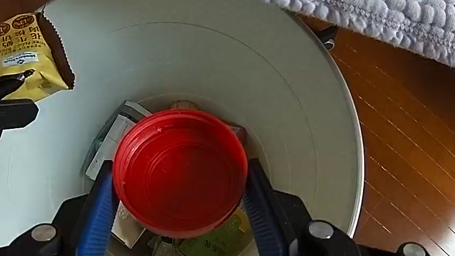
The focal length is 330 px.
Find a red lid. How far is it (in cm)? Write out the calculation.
Pixel: (178, 166)
Edges: (135, 217), (227, 125)
Span in pixels = √((227 − 135)² + (217 − 125)²) = 130 px
Actual span ≈ 4.7 cm
Distance from the camera = focal length × actual span ÷ span in pixels = 330 × 4.7 ÷ 130 = 11.9 cm
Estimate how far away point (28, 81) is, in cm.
14.7
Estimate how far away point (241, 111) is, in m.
0.313
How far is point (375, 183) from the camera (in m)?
0.836
